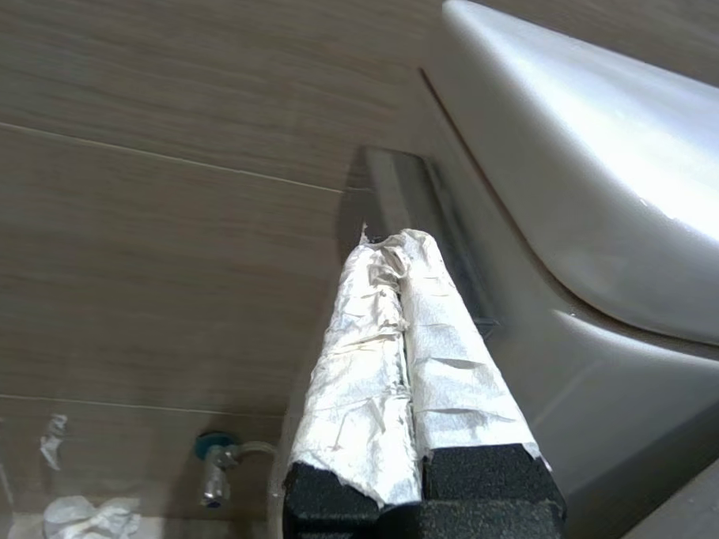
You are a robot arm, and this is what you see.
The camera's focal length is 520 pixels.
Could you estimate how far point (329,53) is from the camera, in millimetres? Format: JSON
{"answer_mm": 339}
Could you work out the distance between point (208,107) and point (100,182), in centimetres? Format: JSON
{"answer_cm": 10.0}
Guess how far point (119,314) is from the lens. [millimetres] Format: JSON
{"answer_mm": 450}
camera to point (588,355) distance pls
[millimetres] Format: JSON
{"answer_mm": 134}
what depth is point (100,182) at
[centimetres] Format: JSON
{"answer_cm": 36.6}
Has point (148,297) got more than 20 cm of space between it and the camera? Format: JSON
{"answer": true}
